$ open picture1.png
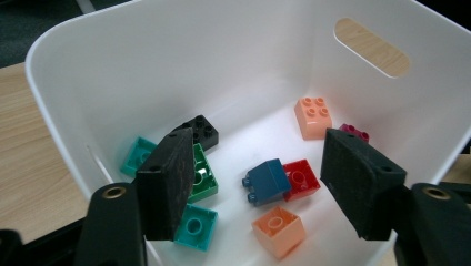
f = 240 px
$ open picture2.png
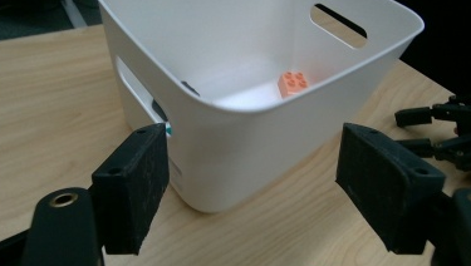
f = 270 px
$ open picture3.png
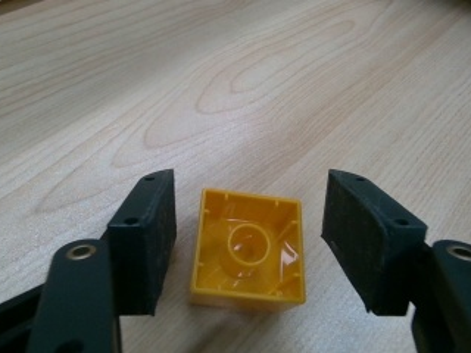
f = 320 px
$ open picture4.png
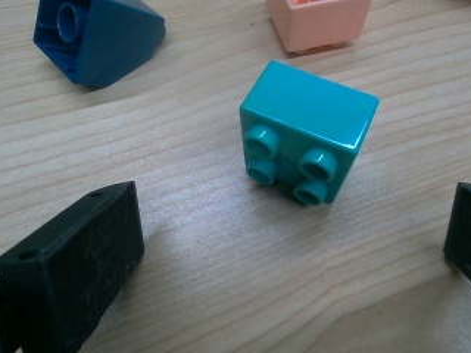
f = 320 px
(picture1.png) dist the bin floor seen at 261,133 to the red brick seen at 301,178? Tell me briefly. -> That's roughly 3.0 in.
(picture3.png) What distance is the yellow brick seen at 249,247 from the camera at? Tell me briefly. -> About 4.0 in.
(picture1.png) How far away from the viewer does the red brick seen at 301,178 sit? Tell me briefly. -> I'd estimate 8.9 in.
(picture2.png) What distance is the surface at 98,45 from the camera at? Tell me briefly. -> Somewhere near 15.0 in.
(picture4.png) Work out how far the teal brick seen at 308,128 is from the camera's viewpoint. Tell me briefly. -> 3.1 in.
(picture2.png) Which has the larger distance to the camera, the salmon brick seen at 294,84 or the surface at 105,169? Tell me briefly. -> The salmon brick seen at 294,84 is farther.
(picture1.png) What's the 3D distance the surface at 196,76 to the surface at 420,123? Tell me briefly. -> ~8.2 in
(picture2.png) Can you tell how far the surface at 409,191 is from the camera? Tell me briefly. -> Looks like 2.7 in.
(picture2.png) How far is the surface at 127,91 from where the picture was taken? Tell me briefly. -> About 9.0 in.
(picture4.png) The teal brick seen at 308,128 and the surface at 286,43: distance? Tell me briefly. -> About 2.5 in, straight-line.
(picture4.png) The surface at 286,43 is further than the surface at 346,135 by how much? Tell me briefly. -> Looks like 2.0 in.
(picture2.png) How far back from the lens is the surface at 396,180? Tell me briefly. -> Its depth is about 2.8 in.
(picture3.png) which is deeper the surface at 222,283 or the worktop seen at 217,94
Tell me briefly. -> That's the worktop seen at 217,94.
